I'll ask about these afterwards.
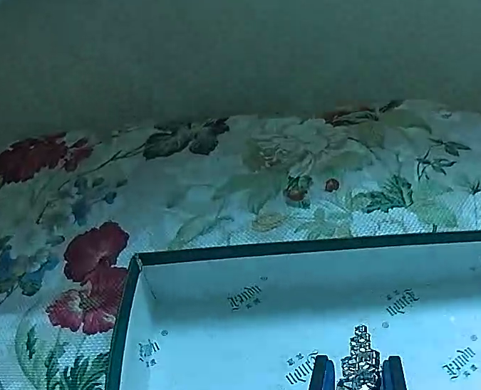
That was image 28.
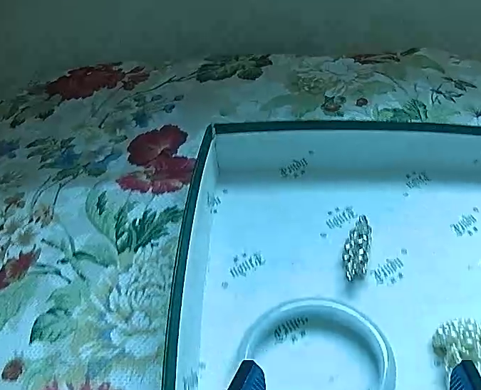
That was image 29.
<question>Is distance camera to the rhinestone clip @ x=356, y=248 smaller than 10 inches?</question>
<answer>Yes.</answer>
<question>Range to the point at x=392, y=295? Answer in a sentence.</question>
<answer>In this image, the depth of the point at x=392, y=295 is roughly 8 inches.</answer>
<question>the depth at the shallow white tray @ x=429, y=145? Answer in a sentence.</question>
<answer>The depth at the shallow white tray @ x=429, y=145 is 10 inches.</answer>
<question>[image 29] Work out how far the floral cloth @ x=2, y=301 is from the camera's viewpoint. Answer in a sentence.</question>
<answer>Along the camera's viewing axis, the floral cloth @ x=2, y=301 is 9 inches out.</answer>
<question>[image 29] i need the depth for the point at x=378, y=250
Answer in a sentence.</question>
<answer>The estimated depth of the point at x=378, y=250 from the camera is 9 inches.</answer>
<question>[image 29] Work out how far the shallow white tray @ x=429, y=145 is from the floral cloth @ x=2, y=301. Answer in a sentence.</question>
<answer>From the shallow white tray @ x=429, y=145 to the floral cloth @ x=2, y=301 it is 11 inches.</answer>
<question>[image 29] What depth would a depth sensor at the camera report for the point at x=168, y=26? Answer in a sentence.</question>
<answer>Relative to the camera, the point at x=168, y=26 sits at a depth of 18 inches.</answer>
